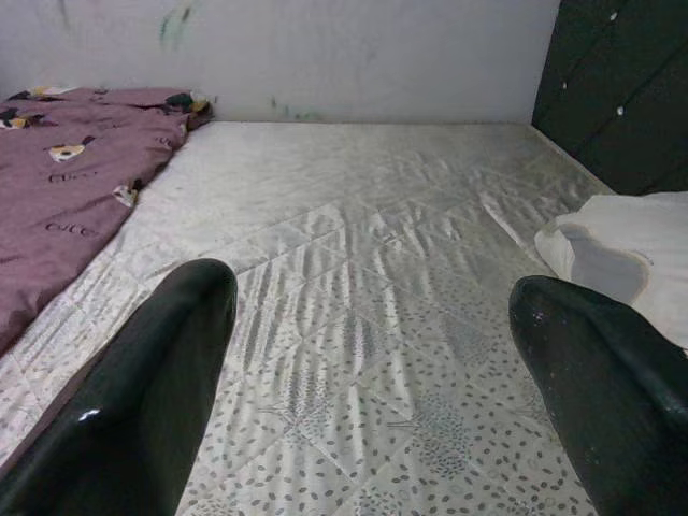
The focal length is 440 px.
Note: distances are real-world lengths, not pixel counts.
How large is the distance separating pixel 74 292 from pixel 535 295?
30.70 inches

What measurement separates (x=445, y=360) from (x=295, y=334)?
0.707ft

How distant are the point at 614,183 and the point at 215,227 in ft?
3.070

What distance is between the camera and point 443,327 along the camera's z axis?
659mm

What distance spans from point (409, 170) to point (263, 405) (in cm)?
78.4

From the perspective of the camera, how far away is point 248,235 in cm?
85.9

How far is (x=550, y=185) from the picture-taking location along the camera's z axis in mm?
1087

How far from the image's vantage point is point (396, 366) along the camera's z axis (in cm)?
59.3

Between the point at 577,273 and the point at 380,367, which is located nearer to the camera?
the point at 380,367

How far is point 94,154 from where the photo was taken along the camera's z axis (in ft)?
3.604

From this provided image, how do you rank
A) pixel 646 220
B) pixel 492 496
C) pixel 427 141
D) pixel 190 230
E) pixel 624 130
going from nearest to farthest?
1. pixel 492 496
2. pixel 646 220
3. pixel 190 230
4. pixel 624 130
5. pixel 427 141

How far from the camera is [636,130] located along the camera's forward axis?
0.982 metres

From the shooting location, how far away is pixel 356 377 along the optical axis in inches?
22.55

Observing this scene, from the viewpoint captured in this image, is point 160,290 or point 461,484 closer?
point 160,290

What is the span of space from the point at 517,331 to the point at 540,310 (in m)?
0.012

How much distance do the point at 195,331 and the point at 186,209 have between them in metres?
0.933

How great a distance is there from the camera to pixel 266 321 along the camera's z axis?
0.658 metres

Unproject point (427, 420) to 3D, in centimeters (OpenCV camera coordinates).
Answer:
(9.6, 19.4, 52.3)

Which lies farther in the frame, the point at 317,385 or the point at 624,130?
the point at 624,130

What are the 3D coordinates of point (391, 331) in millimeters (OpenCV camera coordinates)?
(66, 109, 647)

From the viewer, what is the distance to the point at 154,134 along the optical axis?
120.4 cm

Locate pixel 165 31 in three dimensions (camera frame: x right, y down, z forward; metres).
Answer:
(-0.550, -0.685, 1.322)

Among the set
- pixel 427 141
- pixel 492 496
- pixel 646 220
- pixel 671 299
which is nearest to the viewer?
pixel 492 496
